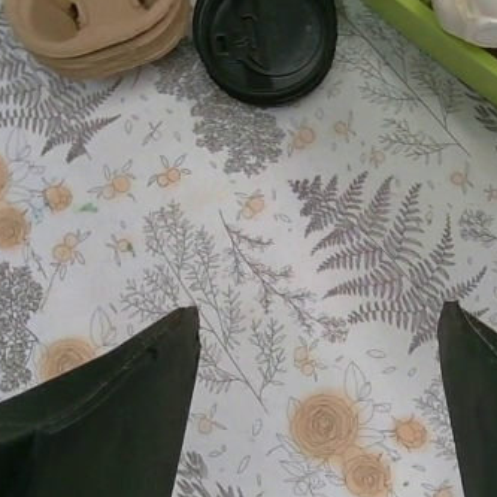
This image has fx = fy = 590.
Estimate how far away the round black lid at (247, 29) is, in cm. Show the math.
Actual size: about 9.2 cm
Edges: (193, 29), (336, 29)
Apparent size = 336 - 193 = 143 px
Distance = focal length * actual size / apparent size = 590 * 9.2 / 143 = 38.0 cm
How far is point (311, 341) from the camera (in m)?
0.388
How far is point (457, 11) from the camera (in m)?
0.297
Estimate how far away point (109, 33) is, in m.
0.343
